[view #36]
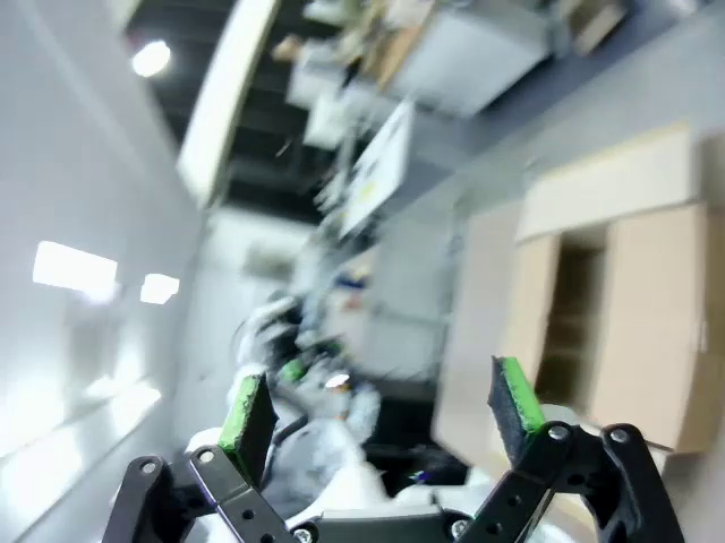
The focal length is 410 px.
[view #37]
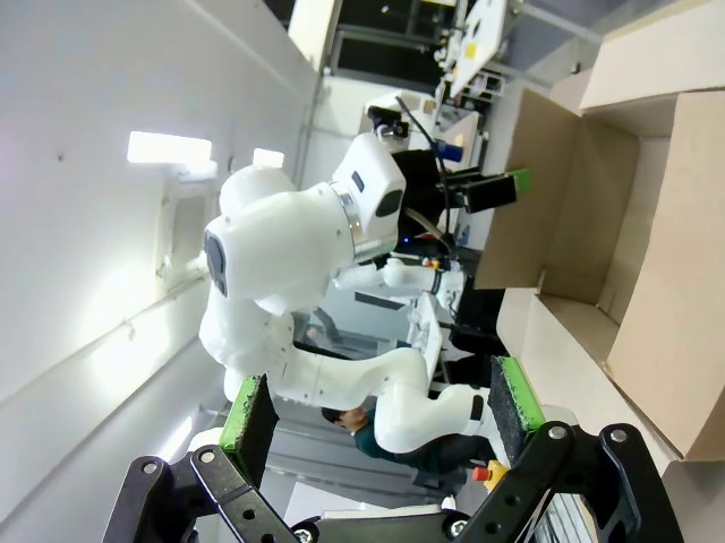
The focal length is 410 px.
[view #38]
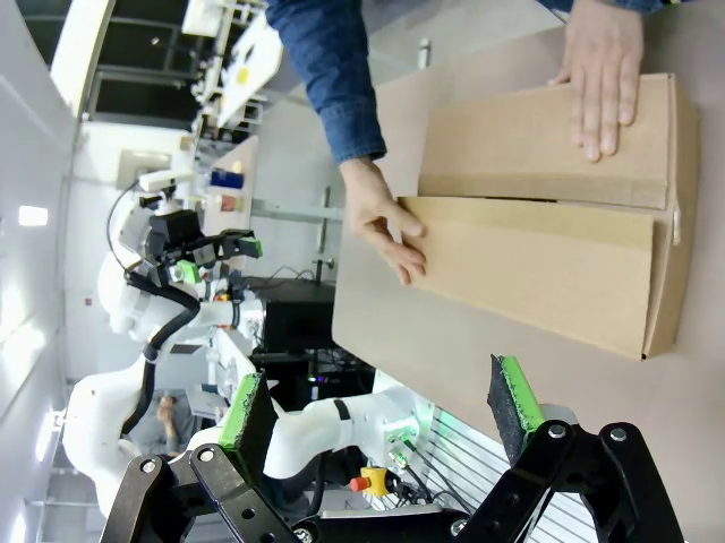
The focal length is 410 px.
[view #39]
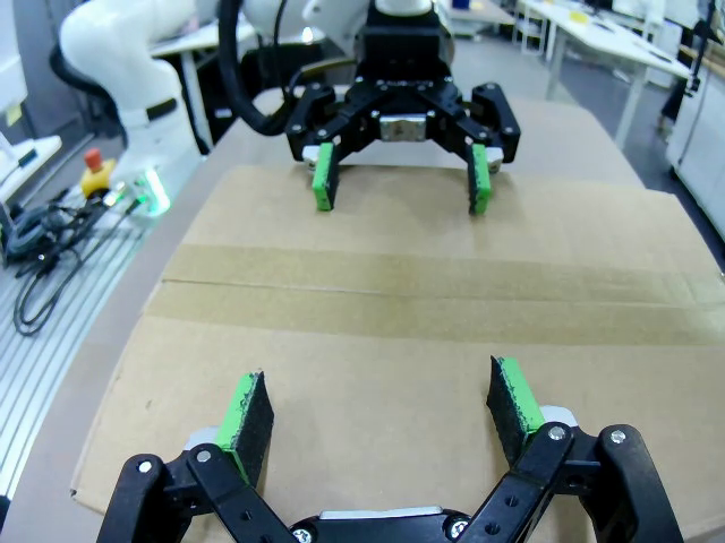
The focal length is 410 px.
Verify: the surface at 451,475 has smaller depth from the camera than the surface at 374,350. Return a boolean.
True
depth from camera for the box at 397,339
18 cm
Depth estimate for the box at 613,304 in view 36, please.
41 cm
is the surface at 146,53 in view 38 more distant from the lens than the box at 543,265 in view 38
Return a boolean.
True
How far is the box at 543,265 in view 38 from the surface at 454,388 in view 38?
31 cm
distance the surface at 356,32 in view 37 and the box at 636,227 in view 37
622 cm
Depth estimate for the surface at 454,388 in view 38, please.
63 cm
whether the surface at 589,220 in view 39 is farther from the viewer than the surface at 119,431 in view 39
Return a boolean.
True
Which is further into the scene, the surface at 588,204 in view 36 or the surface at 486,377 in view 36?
The surface at 486,377 in view 36
